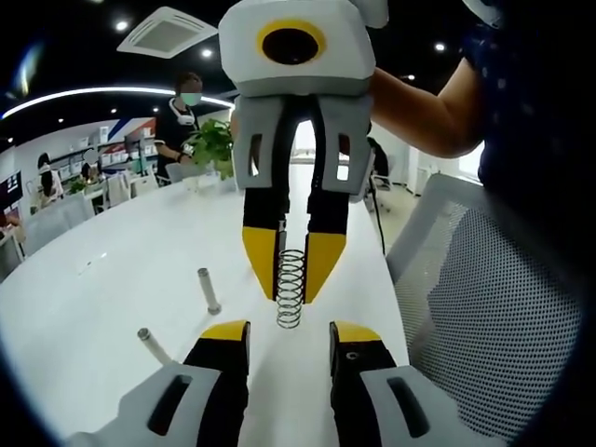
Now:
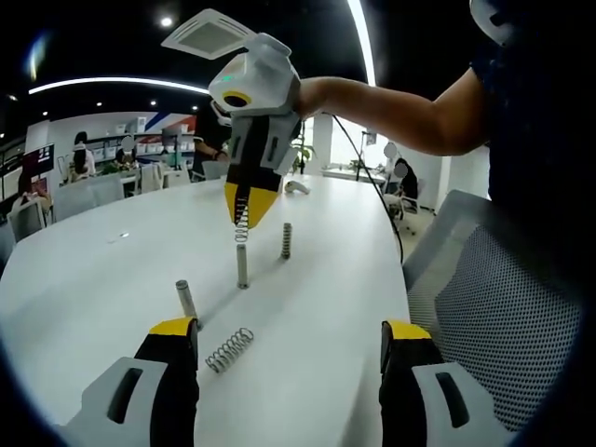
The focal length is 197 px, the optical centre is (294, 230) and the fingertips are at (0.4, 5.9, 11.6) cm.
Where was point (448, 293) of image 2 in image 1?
[440, 287]
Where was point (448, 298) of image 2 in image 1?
[440, 293]
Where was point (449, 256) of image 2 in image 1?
[436, 245]
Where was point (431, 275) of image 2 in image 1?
[418, 266]
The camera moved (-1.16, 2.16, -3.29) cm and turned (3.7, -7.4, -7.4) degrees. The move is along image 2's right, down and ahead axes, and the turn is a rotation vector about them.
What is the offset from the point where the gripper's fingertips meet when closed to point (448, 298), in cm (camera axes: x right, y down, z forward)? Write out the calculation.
In image 1: (440, 293)
Lens distortion: too large to triangulate
Depth by eye: about 17.5 cm
Right of the camera: about 18.9 cm
Down from the camera: about 8.4 cm
From the fingertips = (right, down, depth) - fingertips = (18.9, 8.4, 17.5) - (0.4, 5.9, 11.6) = (18.5, 2.5, 5.9) cm
If I closed now, would that point be between the fingertips? no
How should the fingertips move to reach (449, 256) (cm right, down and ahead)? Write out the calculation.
In image 1: (436, 245)
Lens distortion: too large to triangulate
Depth by eye: about 21.8 cm
Right of the camera: about 22.5 cm
Down from the camera: about 3.8 cm
From the fingertips = (right, down, depth) - fingertips = (22.5, 3.8, 21.8) - (0.4, 5.9, 11.6) = (22.1, -2.1, 10.2) cm
If I closed now, would that point be between the fingertips? no
